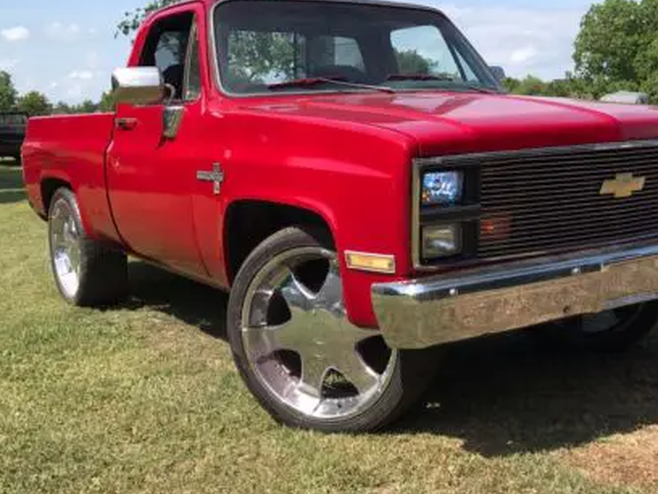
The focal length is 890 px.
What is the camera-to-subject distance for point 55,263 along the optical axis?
6513 millimetres

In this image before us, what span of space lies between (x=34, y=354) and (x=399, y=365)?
2.46 m

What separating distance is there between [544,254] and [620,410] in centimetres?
95

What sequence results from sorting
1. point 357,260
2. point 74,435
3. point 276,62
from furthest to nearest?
1. point 276,62
2. point 74,435
3. point 357,260

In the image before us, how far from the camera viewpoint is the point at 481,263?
3163 mm

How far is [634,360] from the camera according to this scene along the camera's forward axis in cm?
452

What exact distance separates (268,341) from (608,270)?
1.44 meters

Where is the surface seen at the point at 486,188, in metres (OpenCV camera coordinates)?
(0.56, -0.21, 3.13)

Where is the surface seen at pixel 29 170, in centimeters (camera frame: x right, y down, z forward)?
(-222, -57, 667)

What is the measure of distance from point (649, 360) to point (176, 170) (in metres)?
2.58

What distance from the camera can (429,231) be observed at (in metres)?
3.06

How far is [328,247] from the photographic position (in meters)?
3.47

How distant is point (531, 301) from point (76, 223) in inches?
148

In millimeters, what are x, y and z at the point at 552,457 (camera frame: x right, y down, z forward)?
(833, 785, 3284)

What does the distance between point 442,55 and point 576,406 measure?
6.75ft

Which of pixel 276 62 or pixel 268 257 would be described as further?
pixel 276 62

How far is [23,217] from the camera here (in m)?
12.3

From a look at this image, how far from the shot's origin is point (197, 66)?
4.48 m

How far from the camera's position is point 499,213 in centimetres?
318

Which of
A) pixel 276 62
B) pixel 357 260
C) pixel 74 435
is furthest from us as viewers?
pixel 276 62

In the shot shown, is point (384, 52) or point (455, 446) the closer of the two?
point (455, 446)

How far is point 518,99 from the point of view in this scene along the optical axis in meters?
3.96

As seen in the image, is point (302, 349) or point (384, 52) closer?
point (302, 349)
